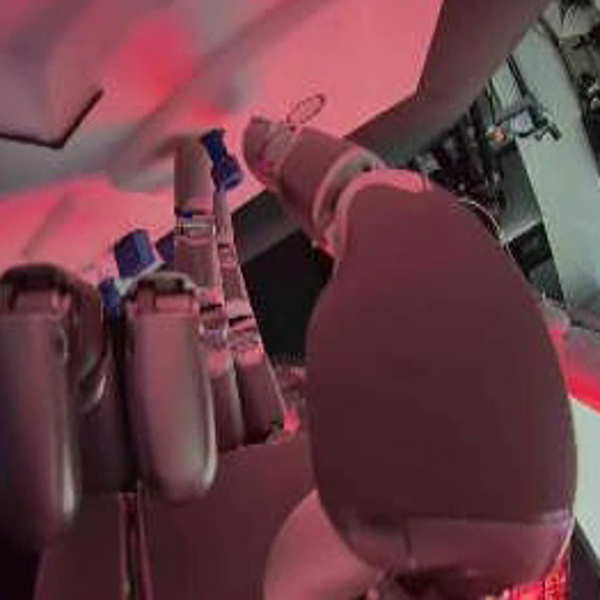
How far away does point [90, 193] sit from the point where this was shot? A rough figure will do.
Around 111 millimeters.
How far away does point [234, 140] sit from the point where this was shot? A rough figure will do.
Around 137 millimeters.
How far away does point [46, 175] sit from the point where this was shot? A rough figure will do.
Around 83 millimeters.
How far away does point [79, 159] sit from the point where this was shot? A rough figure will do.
Around 88 millimeters.
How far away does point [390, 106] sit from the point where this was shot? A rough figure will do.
Around 224 millimeters.
